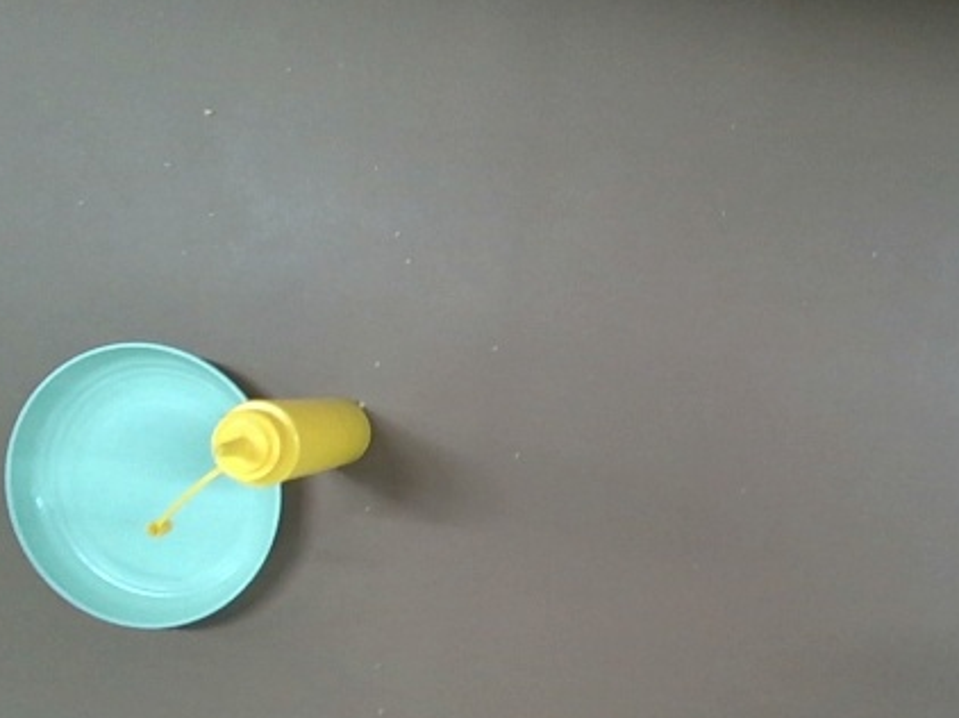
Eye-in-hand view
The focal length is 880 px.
**Question:** Looking at the picture, what's the actual width of the yellow mustard bottle?
**Answer:** From the image, the width of the yellow mustard bottle is estimated at 4.5 cm.

**Question:** Which of the yellow mustard bottle and the mint-green plate is the camera farther from?
**Answer:** From the camera's viewpoint, the farther of the yellow mustard bottle and the mint-green plate is the mint-green plate.

